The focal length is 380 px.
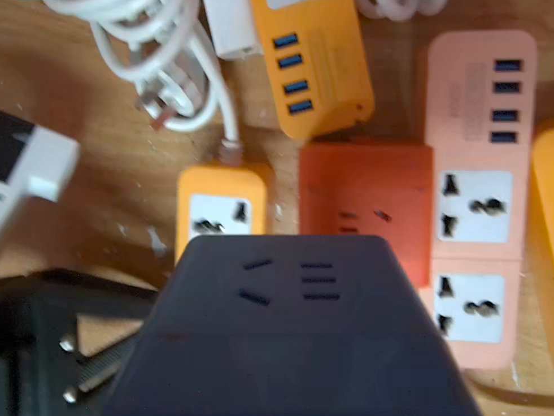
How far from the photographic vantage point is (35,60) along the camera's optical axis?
240mm

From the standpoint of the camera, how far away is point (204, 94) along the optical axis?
210mm

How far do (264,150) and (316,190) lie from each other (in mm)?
69

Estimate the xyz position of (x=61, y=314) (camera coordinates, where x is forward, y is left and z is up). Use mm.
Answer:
(190, 102, -46)

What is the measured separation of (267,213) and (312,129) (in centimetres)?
5.2

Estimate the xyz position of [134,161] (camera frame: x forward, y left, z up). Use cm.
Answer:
(24.2, 8.9, 2.8)

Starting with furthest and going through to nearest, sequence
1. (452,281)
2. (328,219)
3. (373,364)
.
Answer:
(452,281) > (328,219) > (373,364)

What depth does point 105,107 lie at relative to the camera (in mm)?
238

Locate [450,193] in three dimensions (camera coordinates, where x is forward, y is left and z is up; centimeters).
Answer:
(18.6, -8.7, 0.7)

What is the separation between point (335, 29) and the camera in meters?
0.179

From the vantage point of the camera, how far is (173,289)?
3.32 inches

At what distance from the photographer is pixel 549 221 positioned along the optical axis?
0.594 feet

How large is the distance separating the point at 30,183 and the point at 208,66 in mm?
101

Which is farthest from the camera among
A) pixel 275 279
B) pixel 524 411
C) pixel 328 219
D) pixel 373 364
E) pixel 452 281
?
pixel 524 411

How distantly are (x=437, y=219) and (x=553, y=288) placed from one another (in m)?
0.071

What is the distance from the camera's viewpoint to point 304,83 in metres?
0.188

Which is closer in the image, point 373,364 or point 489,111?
point 373,364

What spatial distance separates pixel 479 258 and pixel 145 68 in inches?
7.63

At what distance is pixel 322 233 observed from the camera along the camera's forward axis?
17.2 cm

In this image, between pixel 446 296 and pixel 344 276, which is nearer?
pixel 344 276

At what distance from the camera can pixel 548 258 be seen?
0.624ft

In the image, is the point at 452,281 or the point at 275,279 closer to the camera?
the point at 275,279

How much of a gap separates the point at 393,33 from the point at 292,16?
6.1 cm
